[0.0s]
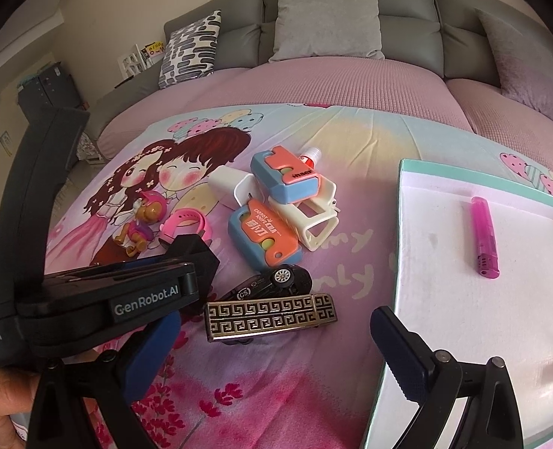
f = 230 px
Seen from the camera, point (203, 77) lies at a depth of 33.3 inches.
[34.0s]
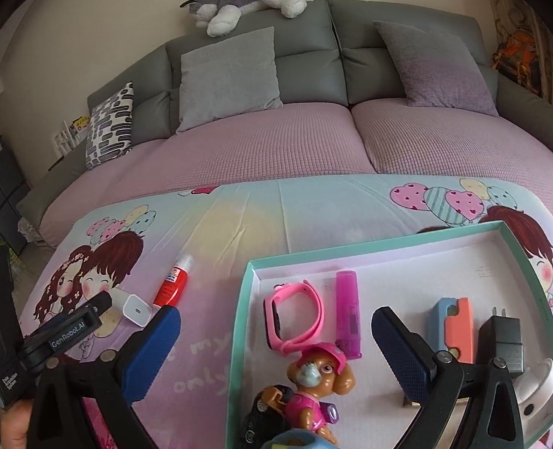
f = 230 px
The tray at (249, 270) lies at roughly 8.1 inches from the camera.
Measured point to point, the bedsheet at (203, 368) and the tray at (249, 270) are 4.0 inches apart.
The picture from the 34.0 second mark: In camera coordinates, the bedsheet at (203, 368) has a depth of 6.7 inches.
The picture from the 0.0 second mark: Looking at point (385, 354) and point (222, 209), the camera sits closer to point (385, 354).
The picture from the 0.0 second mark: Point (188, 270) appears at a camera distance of 3.8 inches.
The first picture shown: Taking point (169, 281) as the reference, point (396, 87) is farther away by 11.6 inches.
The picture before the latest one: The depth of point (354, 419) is 3.7 inches.
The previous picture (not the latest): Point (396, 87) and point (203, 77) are 32.5 inches apart.
